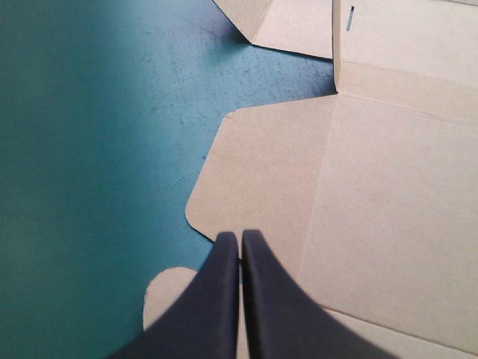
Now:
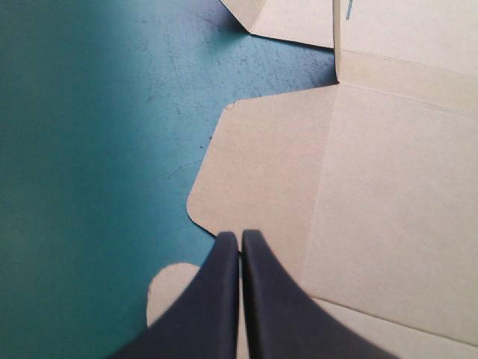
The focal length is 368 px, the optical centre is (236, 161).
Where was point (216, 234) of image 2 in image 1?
[214, 239]
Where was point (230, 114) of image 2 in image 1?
[230, 122]
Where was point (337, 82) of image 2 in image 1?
[336, 92]
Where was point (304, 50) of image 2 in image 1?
[305, 61]
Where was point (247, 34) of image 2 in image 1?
[249, 45]
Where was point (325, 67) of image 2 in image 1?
[326, 78]
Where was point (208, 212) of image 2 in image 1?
[207, 218]
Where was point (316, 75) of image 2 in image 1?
[317, 86]
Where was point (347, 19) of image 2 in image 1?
[347, 30]
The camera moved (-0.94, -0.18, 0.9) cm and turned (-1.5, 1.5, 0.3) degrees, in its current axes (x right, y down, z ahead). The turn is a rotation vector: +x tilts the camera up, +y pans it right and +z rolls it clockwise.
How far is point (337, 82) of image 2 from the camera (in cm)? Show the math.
In image 1: (336, 92)
Lens distortion: small
With the camera's turn undone = (336, 92) rotated by (1.5, -1.5, -0.3) degrees = (326, 82)
Shift in x = 326 - 337 = -11 px
Pixels from centre = 326 - 236 = 90 px
Depth = (focal length * move right - pixels from centre * move ahead) / shift = (368 * (-0.94) - 90 * 0.9) / (-11) = (-345.92 - 81) / (-11) = -426.92 / (-11) = 38.8 cm
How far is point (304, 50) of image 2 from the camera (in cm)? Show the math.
In image 1: (305, 61)
Lens distortion: small
With the camera's turn undone = (305, 61) rotated by (1.5, -1.5, -0.3) degrees = (295, 51)
Shift in x = 295 - 304 = -9 px, too small to triangulate
Estimated depth: about 41.2 cm
